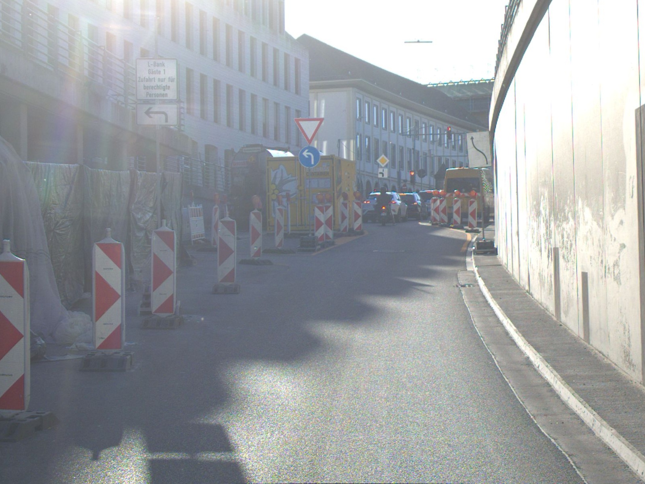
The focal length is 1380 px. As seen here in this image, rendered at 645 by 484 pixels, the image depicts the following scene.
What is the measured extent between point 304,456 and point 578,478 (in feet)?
5.76

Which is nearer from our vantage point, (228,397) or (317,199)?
(228,397)

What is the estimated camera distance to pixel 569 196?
15980mm

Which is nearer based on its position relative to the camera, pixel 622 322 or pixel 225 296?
pixel 622 322

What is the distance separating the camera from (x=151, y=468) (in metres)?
8.25

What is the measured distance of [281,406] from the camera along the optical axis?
10670mm

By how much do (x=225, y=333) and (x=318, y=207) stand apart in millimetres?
32076

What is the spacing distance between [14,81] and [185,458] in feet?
52.6

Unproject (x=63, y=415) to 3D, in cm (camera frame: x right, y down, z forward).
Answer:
(-187, 124, 998)

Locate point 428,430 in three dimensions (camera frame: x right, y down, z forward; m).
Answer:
(0.75, 1.33, 9.78)

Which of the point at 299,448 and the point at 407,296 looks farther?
the point at 407,296

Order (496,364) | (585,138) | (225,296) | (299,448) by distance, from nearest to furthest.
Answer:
(299,448), (496,364), (585,138), (225,296)

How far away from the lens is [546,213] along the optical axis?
1900 centimetres

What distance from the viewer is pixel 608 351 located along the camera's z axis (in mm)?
13199

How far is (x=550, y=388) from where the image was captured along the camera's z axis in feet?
38.6

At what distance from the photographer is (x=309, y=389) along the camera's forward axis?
11754 mm

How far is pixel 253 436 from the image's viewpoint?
9.40 meters

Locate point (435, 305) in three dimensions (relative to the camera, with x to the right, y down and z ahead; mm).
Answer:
(1647, 921, 20104)

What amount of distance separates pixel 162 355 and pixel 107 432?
4.15 meters

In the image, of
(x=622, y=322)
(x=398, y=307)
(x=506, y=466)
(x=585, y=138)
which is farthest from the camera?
(x=398, y=307)

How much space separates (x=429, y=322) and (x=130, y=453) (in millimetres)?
9120

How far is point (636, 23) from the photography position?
11114mm

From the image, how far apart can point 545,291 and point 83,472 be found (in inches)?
482
